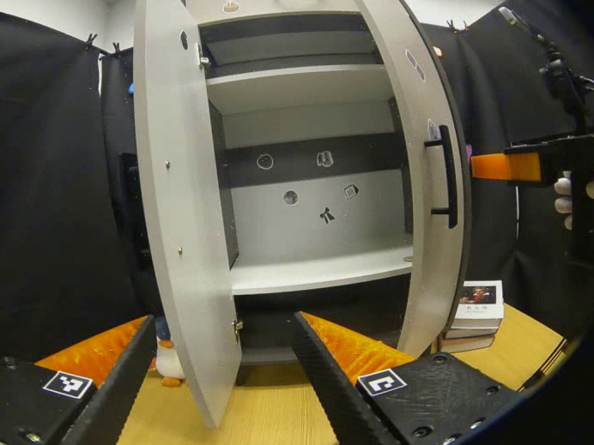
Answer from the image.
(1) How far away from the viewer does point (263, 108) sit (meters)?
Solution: The depth is 0.67 m.
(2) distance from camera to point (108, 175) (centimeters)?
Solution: Maybe 91 cm.
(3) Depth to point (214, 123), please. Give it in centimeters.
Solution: 52 cm from the camera.
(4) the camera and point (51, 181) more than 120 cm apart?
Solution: No
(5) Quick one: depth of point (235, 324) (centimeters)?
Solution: Depth: 47 cm.
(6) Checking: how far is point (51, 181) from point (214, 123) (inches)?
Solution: approx 26 in
